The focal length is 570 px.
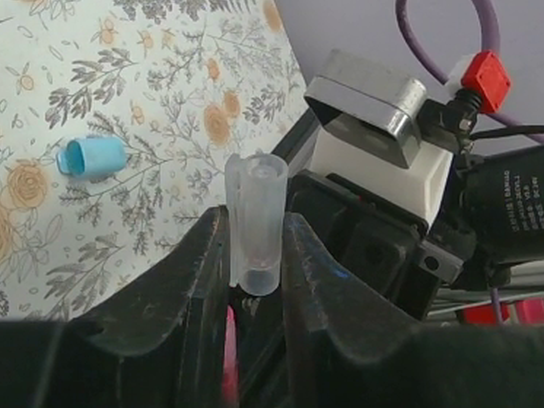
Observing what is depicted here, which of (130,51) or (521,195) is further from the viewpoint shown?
(130,51)

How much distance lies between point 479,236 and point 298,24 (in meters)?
0.51

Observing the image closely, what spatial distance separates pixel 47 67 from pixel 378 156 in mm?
232

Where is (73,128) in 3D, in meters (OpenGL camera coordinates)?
(-0.130, 0.049, -0.370)

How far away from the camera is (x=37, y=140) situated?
1.121ft

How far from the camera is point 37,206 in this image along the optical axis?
33.5 cm

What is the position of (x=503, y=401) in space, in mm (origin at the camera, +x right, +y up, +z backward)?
(13, -11, -33)

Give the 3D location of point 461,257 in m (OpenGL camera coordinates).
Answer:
(0.080, -0.022, -0.246)

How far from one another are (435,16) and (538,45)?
0.12m

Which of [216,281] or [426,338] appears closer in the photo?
[426,338]

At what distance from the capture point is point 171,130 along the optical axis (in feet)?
1.51

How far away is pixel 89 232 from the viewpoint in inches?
14.52

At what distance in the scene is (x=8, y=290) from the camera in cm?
31.1

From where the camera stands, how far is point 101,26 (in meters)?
0.41

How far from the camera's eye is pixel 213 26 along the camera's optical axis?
1.794 ft

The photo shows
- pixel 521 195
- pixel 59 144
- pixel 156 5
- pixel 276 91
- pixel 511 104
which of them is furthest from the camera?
pixel 511 104

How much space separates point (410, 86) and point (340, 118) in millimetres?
33

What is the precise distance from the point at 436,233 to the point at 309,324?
0.18 m

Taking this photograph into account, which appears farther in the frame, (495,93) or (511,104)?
(511,104)

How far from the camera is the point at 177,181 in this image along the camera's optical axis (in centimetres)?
45.8

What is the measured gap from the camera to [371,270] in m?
0.23

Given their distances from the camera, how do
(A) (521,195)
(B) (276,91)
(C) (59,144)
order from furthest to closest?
1. (B) (276,91)
2. (C) (59,144)
3. (A) (521,195)

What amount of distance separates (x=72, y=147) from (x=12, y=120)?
0.130ft
